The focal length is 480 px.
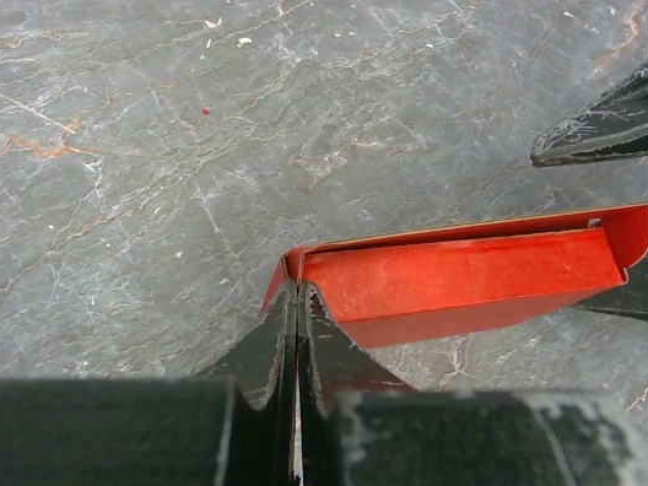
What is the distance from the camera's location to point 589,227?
18.3cm

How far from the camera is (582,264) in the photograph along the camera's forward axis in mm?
177

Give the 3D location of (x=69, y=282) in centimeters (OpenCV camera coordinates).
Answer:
(-11.8, 1.8, 21.8)

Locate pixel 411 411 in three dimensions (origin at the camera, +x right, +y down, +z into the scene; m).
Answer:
(0.006, 0.011, 0.033)

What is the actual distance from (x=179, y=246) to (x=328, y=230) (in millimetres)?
77

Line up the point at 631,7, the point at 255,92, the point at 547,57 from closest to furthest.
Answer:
the point at 255,92, the point at 547,57, the point at 631,7

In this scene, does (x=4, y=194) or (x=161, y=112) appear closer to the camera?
(x=4, y=194)

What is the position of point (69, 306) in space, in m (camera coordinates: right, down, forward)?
(-0.115, 0.029, 0.213)

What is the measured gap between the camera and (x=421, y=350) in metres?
0.238

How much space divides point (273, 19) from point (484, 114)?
6.10 inches

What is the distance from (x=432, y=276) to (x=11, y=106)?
0.240m

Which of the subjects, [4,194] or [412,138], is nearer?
[4,194]

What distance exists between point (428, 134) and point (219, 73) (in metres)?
0.135

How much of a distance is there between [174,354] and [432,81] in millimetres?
238

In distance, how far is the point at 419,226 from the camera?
0.270 m

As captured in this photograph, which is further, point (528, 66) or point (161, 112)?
point (528, 66)

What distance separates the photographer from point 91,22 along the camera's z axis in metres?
0.288

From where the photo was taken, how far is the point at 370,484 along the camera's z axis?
30 millimetres

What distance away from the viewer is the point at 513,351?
24.8cm

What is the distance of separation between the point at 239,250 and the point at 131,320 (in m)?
0.061

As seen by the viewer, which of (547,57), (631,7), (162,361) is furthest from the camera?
(631,7)

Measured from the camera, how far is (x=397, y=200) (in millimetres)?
275

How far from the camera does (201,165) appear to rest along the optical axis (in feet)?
0.850
